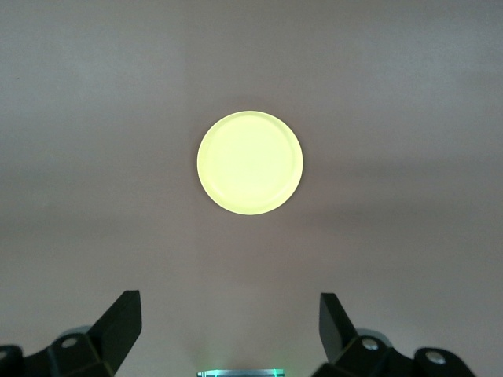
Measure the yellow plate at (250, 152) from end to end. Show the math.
Real size: about 18.5 cm
Opposite edges: (197, 162), (302, 162)
Apparent size = 302 - 197 = 105 px
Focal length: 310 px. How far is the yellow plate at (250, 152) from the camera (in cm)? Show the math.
Depth = focal length * real size / apparent size = 310 * 18.5 / 105 = 54.6 cm
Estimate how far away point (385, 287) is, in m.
0.62
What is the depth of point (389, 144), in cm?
54.6
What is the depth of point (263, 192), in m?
0.56
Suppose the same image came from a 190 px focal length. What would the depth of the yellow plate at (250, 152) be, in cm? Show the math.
Depth = focal length * real size / apparent size = 190 * 18.5 / 105 = 33.5 cm
